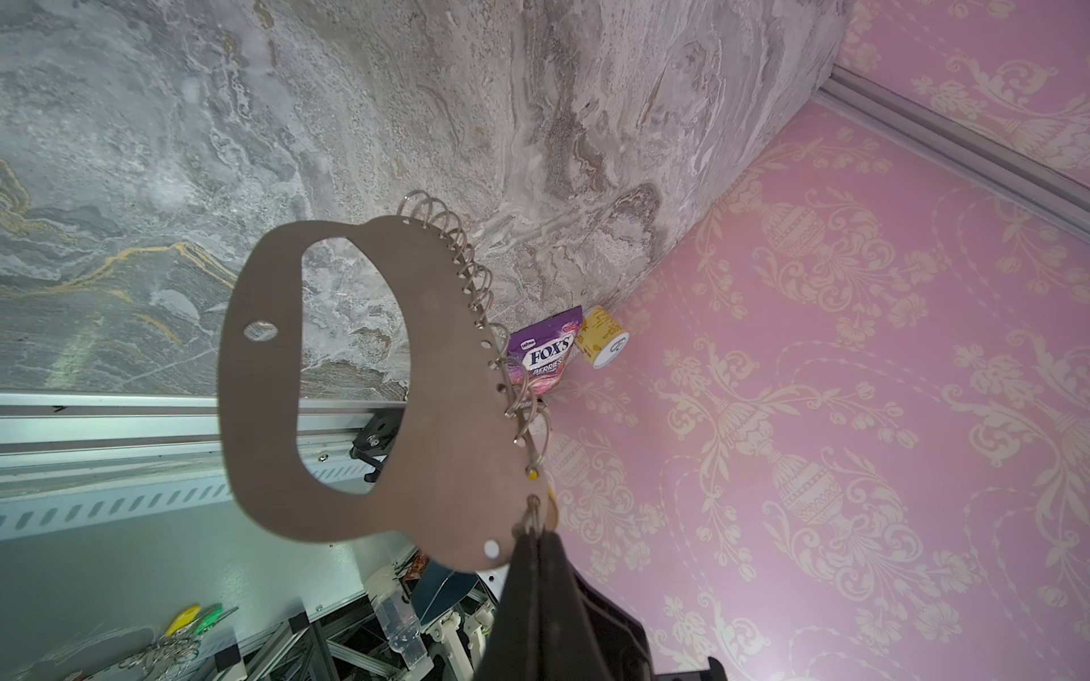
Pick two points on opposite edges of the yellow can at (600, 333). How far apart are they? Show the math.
Physical size ≈ 6.8 cm
Opposite edges: (582, 352), (615, 319)
Size in pixels = √((615 − 582)² + (352 − 319)²) = 47 px
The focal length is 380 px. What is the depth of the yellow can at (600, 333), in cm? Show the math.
Depth = focal length × physical size / size in pixels = 380 × 6.8 / 47 = 55.0 cm
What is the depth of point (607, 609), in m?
0.149
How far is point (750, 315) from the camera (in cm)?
65.6
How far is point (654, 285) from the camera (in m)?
0.733
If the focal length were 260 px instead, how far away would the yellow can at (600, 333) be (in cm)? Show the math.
Depth = focal length × physical size / size in pixels = 260 × 6.8 / 47 = 37.6 cm
